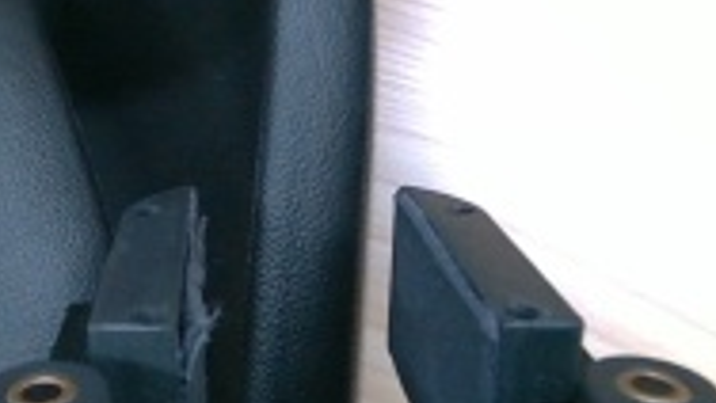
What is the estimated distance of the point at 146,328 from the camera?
0.223 ft

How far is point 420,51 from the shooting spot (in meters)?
0.208

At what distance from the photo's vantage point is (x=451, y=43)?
209mm

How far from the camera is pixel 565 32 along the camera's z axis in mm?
212

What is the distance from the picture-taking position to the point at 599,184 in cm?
20.4

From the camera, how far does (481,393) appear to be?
0.075 metres

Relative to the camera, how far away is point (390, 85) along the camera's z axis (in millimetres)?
206

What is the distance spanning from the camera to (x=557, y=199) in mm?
202

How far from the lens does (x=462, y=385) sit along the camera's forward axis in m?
0.079
